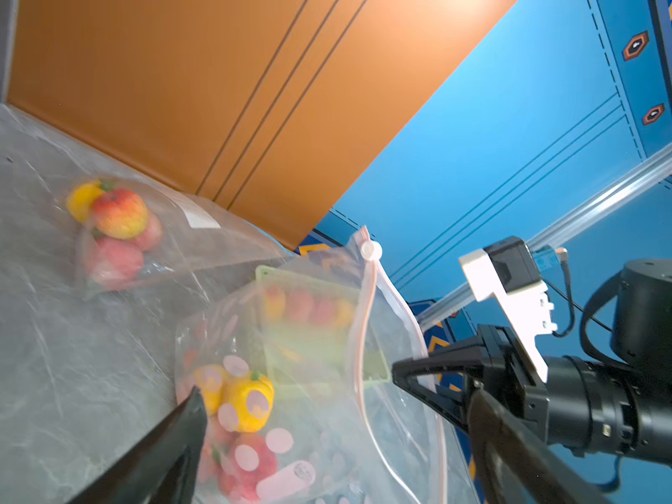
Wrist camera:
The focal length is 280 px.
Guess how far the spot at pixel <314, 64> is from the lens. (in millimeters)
Somewhere near 500 mm.
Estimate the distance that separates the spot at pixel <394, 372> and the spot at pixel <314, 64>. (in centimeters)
Looks like 49.0 cm.
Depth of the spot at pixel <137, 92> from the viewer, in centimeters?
That's 50.0 cm.
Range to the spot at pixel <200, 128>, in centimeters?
Maybe 55.1 cm.
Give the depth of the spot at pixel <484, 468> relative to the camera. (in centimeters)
Approximately 8.6 cm.
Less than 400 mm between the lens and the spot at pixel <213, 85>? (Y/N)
N
